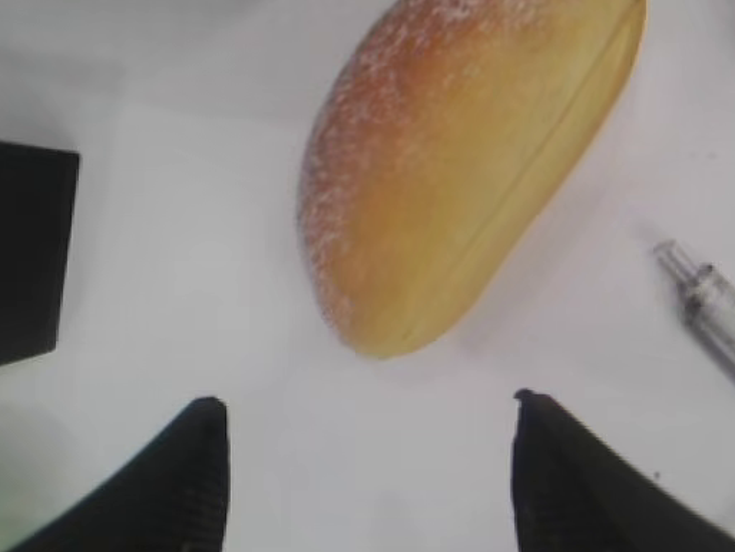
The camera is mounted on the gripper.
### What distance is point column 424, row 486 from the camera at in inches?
8.8 inches

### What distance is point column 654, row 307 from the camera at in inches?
8.0 inches

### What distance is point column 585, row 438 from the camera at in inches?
4.0 inches

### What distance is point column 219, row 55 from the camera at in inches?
9.0 inches

